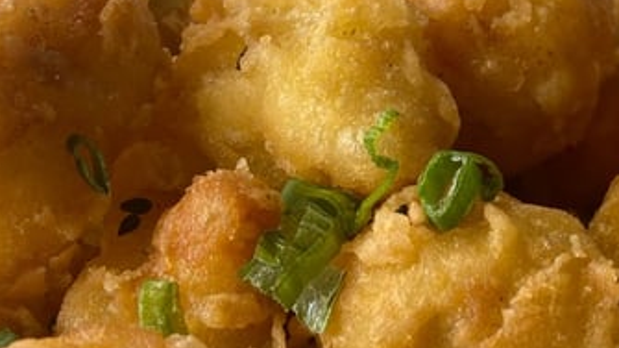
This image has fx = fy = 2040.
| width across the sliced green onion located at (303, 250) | 1.3 cm |
